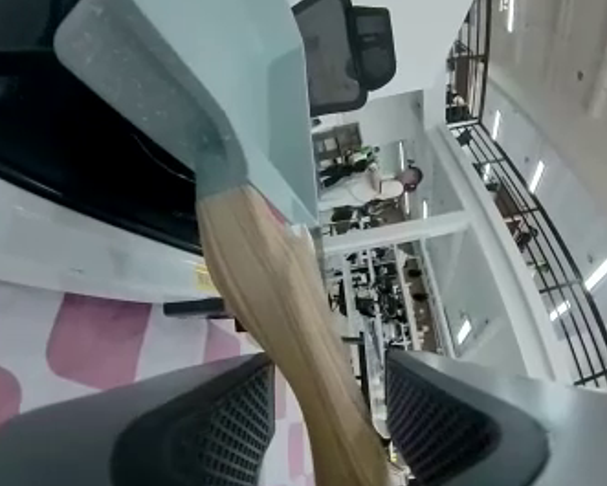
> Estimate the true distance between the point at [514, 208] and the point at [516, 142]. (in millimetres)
3524 mm
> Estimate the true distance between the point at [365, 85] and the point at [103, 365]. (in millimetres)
1217 mm
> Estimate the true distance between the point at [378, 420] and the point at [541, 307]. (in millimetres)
2644 mm
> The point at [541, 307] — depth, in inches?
101.9 in
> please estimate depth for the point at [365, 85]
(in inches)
40.9 in
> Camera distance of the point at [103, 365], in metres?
0.159 m
